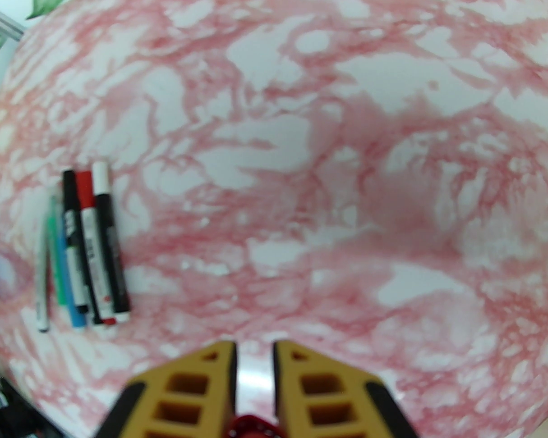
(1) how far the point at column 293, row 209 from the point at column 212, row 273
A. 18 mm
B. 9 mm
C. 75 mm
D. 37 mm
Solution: C
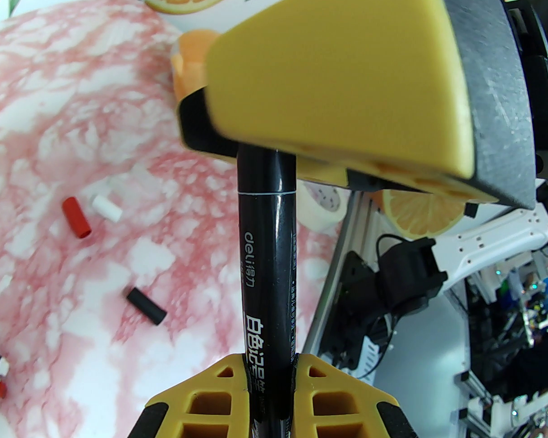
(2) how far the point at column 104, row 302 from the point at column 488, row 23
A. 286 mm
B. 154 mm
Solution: A
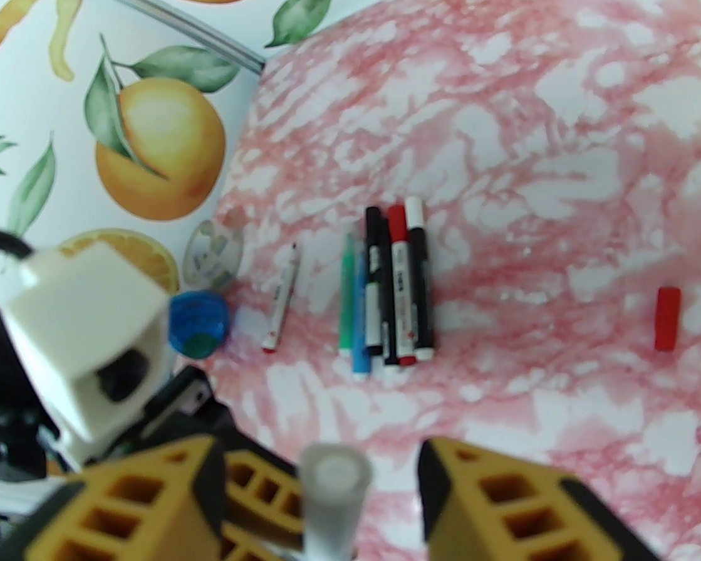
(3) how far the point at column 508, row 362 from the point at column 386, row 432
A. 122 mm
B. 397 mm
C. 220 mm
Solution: A
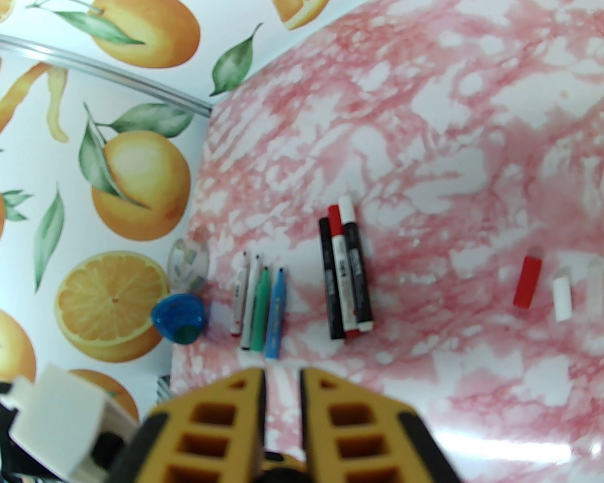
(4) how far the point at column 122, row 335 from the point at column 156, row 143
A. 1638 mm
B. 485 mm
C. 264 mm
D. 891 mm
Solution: B
